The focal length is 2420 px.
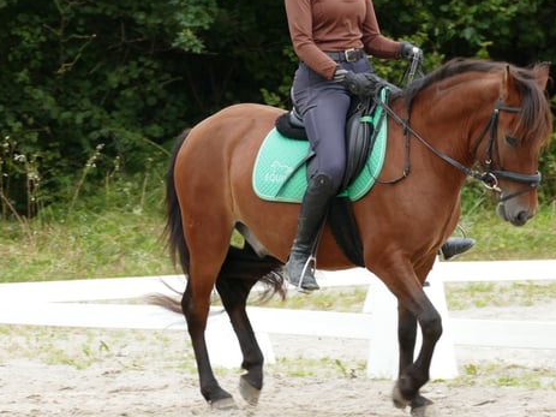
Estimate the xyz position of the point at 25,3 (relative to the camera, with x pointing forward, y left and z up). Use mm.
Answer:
(33824, 3538, 2880)

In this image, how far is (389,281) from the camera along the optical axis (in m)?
11.8

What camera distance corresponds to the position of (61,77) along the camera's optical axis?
33.3 m

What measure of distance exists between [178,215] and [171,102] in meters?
20.7

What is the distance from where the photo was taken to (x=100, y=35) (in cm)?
3425

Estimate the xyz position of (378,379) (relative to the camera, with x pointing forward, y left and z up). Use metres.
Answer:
(14.07, -0.59, -0.99)

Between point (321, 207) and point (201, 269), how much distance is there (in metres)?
1.51

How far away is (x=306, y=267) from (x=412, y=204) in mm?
602

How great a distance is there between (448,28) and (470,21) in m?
0.39

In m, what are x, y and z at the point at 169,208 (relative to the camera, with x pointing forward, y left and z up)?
(13.87, 0.62, 0.00)

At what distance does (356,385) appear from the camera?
1381 cm

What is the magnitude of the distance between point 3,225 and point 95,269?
12.4 ft

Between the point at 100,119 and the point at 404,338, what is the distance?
20612 millimetres

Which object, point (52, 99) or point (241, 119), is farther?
point (52, 99)

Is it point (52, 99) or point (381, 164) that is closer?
point (381, 164)

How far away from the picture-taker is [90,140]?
107 feet

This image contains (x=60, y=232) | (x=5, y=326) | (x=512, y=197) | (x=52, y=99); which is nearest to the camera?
(x=512, y=197)

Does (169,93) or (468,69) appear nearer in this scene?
(468,69)

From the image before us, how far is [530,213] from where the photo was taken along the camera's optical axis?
11.3 meters

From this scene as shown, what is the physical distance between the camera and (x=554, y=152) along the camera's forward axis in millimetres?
31553

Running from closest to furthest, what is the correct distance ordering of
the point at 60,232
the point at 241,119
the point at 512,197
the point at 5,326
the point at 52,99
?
1. the point at 512,197
2. the point at 241,119
3. the point at 5,326
4. the point at 60,232
5. the point at 52,99

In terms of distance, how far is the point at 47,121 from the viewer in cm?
3308

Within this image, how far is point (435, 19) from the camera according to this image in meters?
31.6
